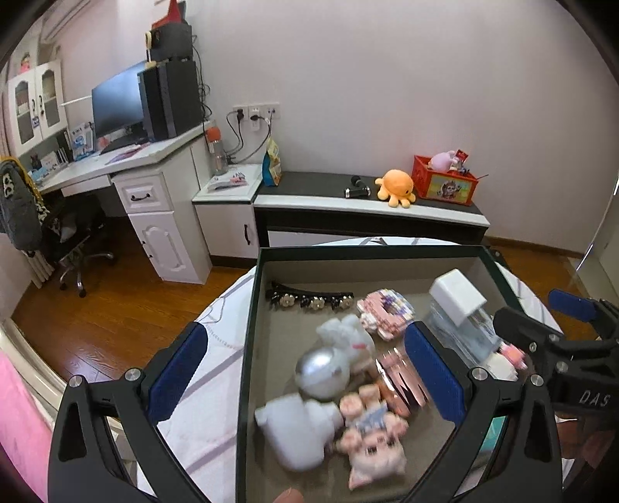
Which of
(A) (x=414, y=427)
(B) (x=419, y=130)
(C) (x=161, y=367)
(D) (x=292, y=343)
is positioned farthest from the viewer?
(B) (x=419, y=130)

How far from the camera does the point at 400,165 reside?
118.7 centimetres

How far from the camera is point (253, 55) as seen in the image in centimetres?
84.9

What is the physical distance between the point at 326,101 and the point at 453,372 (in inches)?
48.78

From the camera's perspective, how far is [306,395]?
0.178 m

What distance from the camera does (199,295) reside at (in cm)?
114.5

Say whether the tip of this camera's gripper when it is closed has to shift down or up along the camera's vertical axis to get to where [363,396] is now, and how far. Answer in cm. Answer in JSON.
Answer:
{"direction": "down", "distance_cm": 6.7}

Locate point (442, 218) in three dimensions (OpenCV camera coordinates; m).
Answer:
(0.629, -0.164, 0.948)

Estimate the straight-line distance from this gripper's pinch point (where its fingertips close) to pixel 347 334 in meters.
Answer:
0.061

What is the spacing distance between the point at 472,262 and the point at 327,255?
201 mm

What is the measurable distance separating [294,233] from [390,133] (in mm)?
735

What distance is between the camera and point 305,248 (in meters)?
0.242

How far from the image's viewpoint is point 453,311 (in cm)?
18.9

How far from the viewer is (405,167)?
1.194 m

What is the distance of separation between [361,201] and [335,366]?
95.4cm

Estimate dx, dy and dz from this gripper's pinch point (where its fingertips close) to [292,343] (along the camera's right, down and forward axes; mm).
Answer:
(-11, 51, 89)

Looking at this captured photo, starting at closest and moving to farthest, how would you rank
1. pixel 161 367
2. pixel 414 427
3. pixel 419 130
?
1. pixel 161 367
2. pixel 414 427
3. pixel 419 130

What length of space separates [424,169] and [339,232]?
539 mm

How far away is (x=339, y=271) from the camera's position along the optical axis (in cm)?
26.2

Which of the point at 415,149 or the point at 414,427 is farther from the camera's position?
the point at 415,149

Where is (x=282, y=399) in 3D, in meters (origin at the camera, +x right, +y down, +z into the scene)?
(-0.013, 0.093, 0.132)

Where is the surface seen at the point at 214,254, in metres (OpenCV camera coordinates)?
(-0.486, -0.003, 1.242)

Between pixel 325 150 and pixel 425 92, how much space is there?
2.129ft

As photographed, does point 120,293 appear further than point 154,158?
Yes

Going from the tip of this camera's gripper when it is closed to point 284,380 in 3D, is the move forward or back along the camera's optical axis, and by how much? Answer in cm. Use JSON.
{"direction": "forward", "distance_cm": 6.1}

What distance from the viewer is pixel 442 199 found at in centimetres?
106.7
